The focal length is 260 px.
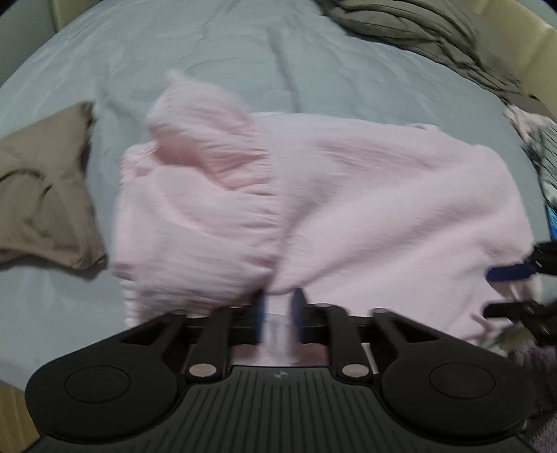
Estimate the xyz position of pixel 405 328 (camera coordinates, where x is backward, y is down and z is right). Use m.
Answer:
(-0.081, 0.034, 0.045)

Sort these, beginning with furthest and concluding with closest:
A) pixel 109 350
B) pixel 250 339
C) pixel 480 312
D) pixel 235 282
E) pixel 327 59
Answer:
1. pixel 327 59
2. pixel 480 312
3. pixel 235 282
4. pixel 250 339
5. pixel 109 350

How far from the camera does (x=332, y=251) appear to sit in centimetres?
15.5

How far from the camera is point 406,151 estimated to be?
0.21m

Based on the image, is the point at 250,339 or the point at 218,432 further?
the point at 250,339

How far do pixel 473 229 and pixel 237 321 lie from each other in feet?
0.75

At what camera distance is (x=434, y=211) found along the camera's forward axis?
0.618 ft

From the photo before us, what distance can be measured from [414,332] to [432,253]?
126 mm

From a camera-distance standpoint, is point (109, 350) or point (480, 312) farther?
point (480, 312)

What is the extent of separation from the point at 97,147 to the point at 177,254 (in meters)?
0.20

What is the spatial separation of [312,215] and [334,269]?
1.40 inches

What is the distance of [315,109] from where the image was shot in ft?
0.93

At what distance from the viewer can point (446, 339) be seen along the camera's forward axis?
0.211 feet

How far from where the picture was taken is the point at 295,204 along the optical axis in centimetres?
14.8

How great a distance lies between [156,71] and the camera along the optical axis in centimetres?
27.7

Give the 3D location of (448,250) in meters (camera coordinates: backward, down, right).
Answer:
(-0.183, 0.014, 0.140)

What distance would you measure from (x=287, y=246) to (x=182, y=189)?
0.217ft

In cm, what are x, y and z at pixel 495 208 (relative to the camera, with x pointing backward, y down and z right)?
(-21.1, -2.8, 23.7)

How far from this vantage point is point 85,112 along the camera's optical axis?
196 millimetres

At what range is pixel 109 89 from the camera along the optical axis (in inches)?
9.84

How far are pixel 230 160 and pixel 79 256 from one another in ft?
0.44

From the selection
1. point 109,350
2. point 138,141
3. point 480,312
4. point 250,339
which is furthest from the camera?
point 138,141

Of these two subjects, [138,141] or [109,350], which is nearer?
[109,350]
